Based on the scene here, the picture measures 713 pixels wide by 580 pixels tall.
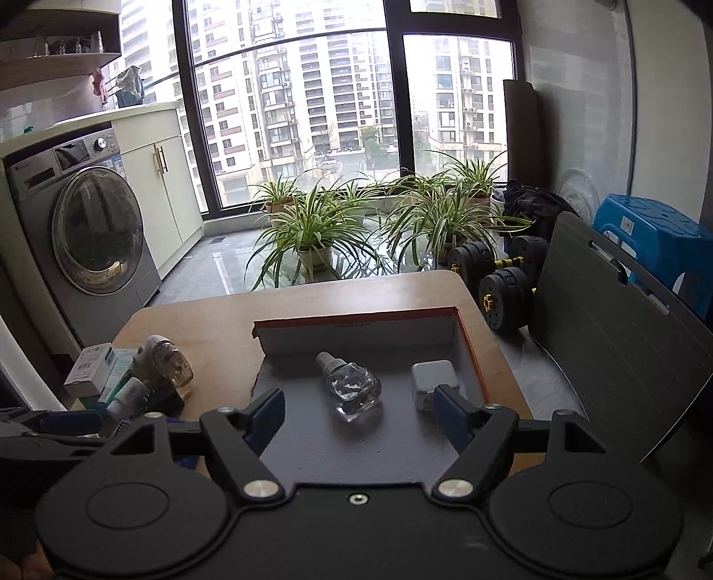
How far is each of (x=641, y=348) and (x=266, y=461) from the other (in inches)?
25.89

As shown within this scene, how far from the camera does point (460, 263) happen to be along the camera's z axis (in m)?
1.027

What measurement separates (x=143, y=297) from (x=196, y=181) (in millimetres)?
920

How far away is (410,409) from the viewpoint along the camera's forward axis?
0.301 m

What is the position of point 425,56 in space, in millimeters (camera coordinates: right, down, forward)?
(360, -1387, 1379)

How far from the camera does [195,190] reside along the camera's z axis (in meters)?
1.796

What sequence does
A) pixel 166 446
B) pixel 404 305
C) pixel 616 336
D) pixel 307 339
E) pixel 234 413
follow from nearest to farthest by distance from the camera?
pixel 166 446, pixel 234 413, pixel 307 339, pixel 404 305, pixel 616 336

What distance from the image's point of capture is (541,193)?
1.159 m

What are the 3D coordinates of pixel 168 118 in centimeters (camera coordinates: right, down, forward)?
(-104.3, -107.1, 137.3)

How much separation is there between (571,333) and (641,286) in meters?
0.251

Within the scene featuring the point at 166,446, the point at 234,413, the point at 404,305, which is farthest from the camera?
the point at 404,305

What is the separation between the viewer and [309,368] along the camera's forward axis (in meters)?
0.360

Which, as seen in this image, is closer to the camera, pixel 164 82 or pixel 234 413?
pixel 234 413

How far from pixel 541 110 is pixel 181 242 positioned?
6.742ft

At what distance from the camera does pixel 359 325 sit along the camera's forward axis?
1.176 ft

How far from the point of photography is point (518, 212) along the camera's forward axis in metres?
1.195

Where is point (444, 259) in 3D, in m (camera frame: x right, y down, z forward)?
(0.316, -0.198, 1.197)

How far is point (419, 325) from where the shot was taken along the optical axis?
355mm

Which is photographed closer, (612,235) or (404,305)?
(404,305)

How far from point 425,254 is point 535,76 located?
4.064 feet

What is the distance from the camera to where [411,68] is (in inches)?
56.12

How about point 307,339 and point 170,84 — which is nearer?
point 307,339

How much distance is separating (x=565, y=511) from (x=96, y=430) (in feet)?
0.848
